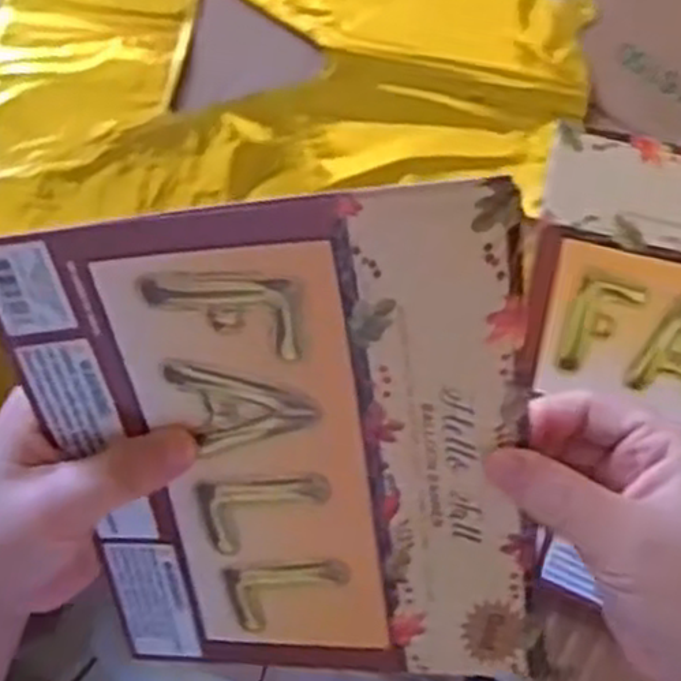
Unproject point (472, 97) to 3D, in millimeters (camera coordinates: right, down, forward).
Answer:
(66, -121, 500)

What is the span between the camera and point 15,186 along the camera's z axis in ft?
1.61

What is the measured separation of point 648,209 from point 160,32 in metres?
0.25

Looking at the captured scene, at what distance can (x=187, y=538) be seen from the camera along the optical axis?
1.225 feet

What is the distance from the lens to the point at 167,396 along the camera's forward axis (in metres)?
0.34

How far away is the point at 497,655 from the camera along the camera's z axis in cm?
37.1

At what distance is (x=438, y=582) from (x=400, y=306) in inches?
4.46

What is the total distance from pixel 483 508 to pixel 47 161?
0.28 meters

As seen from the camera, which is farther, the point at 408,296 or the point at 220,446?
the point at 220,446

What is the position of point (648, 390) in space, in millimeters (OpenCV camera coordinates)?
(141, 23, 448)

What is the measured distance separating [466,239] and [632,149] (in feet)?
0.70

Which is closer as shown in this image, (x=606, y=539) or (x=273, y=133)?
(x=606, y=539)

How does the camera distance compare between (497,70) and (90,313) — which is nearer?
(90,313)

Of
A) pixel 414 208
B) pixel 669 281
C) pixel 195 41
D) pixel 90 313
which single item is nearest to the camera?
pixel 414 208

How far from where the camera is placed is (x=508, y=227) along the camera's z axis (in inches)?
11.26

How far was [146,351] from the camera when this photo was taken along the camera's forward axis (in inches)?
12.91

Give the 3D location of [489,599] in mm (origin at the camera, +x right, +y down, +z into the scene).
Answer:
(54, 95, 359)

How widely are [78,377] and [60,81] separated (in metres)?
0.22

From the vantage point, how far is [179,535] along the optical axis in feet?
1.22

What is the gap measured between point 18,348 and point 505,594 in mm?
188

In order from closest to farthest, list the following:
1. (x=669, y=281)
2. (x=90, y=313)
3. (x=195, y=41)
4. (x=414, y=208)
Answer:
(x=414, y=208), (x=90, y=313), (x=669, y=281), (x=195, y=41)

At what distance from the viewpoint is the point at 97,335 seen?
326mm

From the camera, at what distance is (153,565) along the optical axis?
15.13 inches
